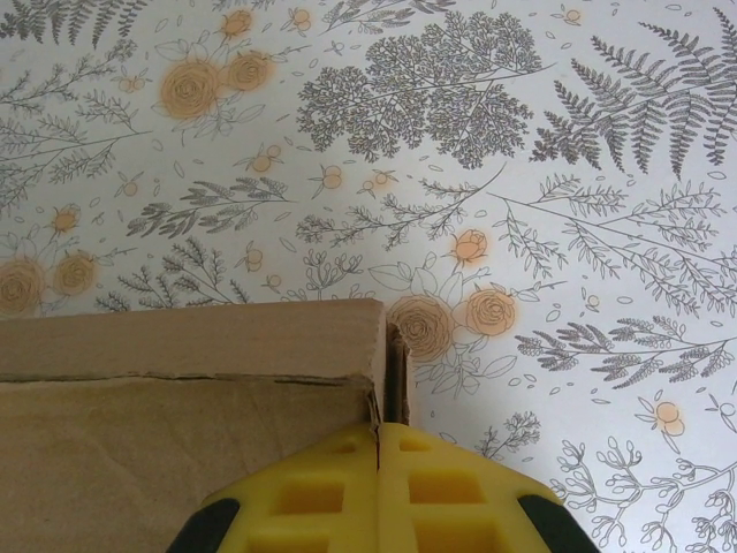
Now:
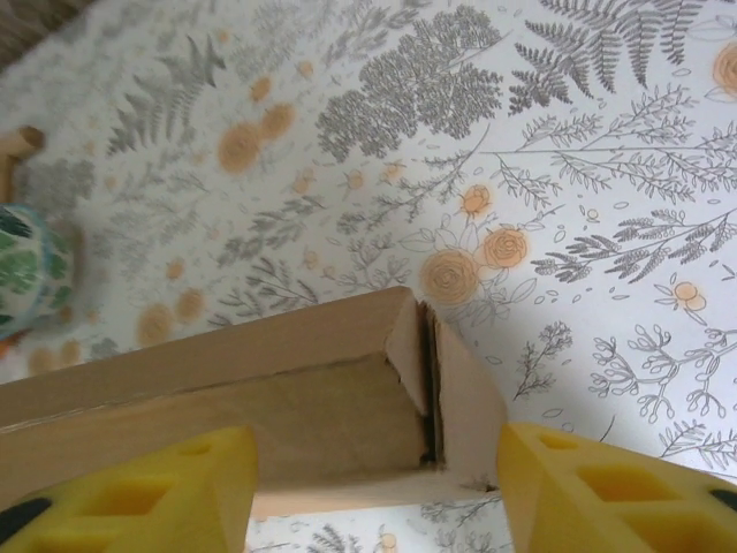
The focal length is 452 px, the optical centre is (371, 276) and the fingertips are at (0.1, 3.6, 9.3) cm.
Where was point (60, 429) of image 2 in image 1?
out of view
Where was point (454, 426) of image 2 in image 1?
out of view
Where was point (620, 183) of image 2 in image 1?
[629, 275]
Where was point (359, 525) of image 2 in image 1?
out of view
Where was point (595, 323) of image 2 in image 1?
[568, 423]
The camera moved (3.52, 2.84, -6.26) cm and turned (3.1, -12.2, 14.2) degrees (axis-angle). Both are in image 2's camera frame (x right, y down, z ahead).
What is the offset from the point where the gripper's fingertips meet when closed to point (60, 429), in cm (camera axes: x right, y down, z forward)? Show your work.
In image 1: out of view, so can't triangulate
Depth by eye ~ 16.5 cm
Right of the camera ~ -11.6 cm
Down from the camera ~ 5.7 cm
Offset = (right, down, depth) - fingertips = (-11.6, 5.7, 16.5) - (0.1, 3.6, 9.3) = (-11.7, 2.1, 7.2) cm
Between the fingers? no
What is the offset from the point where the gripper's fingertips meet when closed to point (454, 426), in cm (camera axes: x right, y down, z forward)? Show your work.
In image 1: out of view, so can't triangulate
Depth by eye ~ 16.2 cm
Right of the camera = (x - centre x) * depth / focal length = (454 - 371) * 16.2 / 452 = 3.0 cm
Down from the camera = (y - centre y) * depth / focal length = (426 - 276) * 16.2 / 452 = 5.4 cm
Offset = (right, down, depth) - fingertips = (3.0, 5.4, 16.2) - (0.1, 3.6, 9.3) = (2.9, 1.8, 6.9) cm
Between the fingers? no
